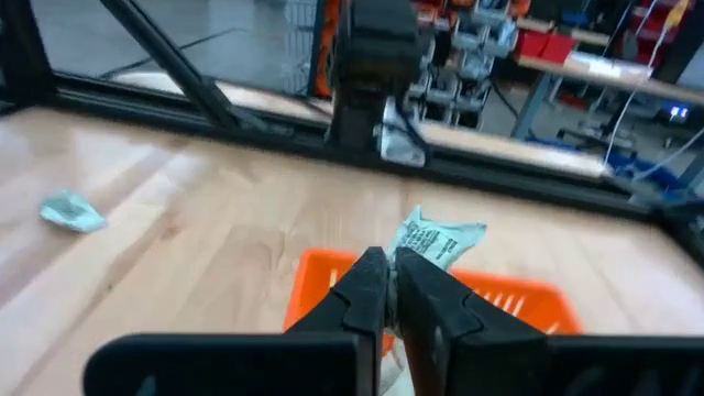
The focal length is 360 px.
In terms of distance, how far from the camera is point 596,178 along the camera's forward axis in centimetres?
44.2

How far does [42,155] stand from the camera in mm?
324

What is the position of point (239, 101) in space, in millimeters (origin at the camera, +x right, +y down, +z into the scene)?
(-159, -135, 489)

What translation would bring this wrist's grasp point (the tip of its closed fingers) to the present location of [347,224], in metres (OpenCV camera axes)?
(-0.017, 0.004, 0.207)

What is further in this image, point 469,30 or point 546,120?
point 546,120

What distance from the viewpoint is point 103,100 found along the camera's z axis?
1.291ft

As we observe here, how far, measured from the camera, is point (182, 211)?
29.3 cm

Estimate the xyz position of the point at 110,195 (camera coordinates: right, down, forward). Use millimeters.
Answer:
(-203, -4, 294)

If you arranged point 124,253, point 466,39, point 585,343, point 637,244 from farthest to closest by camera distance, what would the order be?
point 466,39
point 637,244
point 124,253
point 585,343

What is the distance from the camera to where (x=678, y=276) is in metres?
0.336

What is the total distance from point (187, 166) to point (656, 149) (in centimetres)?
393.4

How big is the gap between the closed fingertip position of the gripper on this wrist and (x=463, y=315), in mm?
45

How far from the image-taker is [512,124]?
301.7 centimetres

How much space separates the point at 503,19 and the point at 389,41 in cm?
159.9

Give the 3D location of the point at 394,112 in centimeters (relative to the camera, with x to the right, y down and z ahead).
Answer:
(4.5, -9.9, 40.6)

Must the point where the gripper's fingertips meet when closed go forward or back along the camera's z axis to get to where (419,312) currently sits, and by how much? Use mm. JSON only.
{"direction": "back", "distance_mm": 30}

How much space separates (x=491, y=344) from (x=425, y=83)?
198.0 centimetres

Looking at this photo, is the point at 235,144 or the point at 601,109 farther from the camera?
the point at 601,109

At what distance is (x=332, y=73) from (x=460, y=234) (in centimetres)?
28.8

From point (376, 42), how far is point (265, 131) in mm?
150

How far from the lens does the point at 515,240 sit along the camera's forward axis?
34.1 centimetres

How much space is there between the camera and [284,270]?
260 millimetres

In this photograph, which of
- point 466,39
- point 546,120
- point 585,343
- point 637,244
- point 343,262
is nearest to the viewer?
point 585,343

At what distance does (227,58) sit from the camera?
9.859 feet

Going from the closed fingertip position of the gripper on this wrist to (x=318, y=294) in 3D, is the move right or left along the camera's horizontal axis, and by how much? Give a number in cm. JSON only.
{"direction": "left", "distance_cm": 3.2}

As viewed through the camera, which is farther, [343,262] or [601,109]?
[601,109]

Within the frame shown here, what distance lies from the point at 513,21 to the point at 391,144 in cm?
163.5
